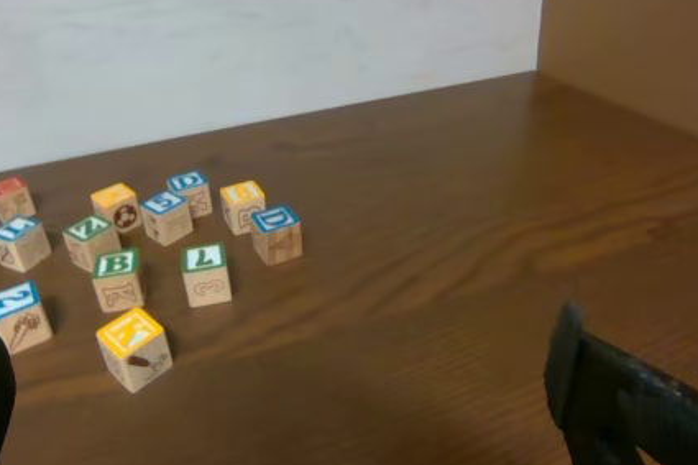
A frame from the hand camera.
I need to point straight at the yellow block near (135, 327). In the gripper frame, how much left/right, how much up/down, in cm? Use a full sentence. To line the gripper up with the yellow block near (135, 327) in its own frame, it should move 8.2 cm to the left and 13.0 cm down.
